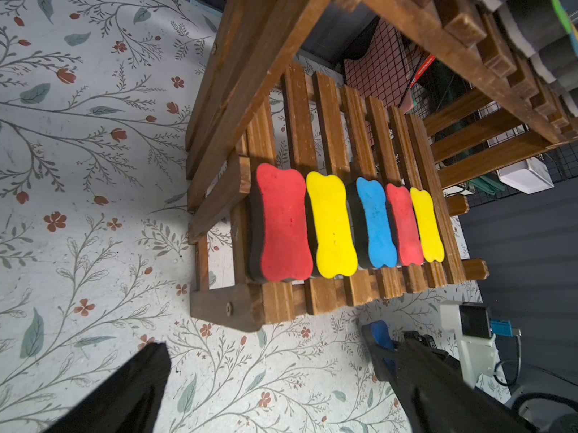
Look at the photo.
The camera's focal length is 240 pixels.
How deep is the red eraser at (x=410, y=251) relative to the fingertips, in the gripper's pointing direction?
[A] 6.6 cm
[B] 11.0 cm
[C] 18.5 cm
[B]
The yellow eraser at (x=335, y=256) within 17 cm of the fingers' ends?
[A] Yes
[B] No
[A]
For alignment with the red eraser at (x=410, y=251), would you move the gripper left or right?
[A] right
[B] left
[A]
